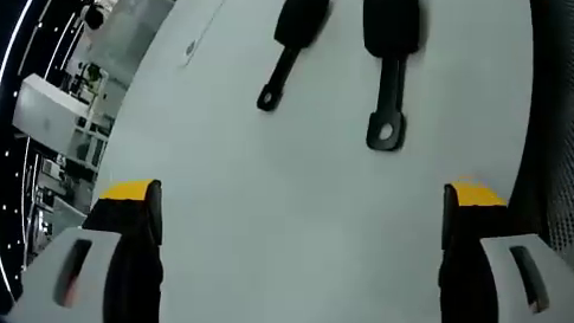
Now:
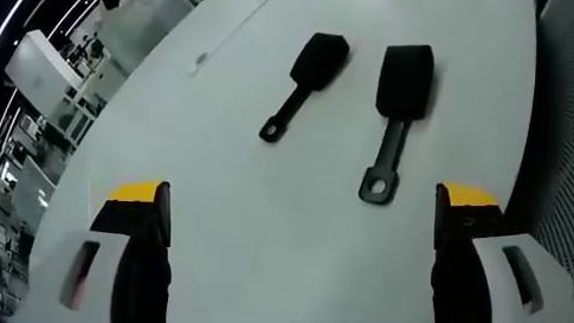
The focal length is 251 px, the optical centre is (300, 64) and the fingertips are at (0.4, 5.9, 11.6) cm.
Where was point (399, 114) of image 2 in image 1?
[392, 51]
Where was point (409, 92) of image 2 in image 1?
[397, 27]
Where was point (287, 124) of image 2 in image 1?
[281, 89]
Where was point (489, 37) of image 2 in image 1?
out of view
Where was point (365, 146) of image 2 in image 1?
[363, 91]
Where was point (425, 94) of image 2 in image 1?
[415, 25]
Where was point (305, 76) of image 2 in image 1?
[290, 35]
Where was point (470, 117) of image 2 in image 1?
[467, 41]
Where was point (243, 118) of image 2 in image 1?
[237, 93]
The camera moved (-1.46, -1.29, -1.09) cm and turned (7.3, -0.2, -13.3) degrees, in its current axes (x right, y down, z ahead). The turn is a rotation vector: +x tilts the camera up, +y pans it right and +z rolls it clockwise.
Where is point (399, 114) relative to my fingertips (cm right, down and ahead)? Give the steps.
In image 1: (392, 51)
Lens distortion: too large to triangulate
Depth by eye ≈ 21.3 cm
Right of the camera ≈ 9.1 cm
Down from the camera ≈ 4.6 cm
From the fingertips = (right, down, depth) - fingertips = (9.1, 4.6, 21.3) - (0.4, 5.9, 11.6) = (8.7, -1.3, 9.7) cm
Between the fingers? no
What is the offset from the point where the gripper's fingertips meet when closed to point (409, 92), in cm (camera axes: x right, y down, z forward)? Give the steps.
In image 1: (397, 27)
Lens distortion: too large to triangulate
Depth by eye ≈ 20.9 cm
Right of the camera ≈ 9.8 cm
Down from the camera ≈ 2.5 cm
From the fingertips = (right, down, depth) - fingertips = (9.8, 2.5, 20.9) - (0.4, 5.9, 11.6) = (9.4, -3.4, 9.3) cm
Between the fingers? no
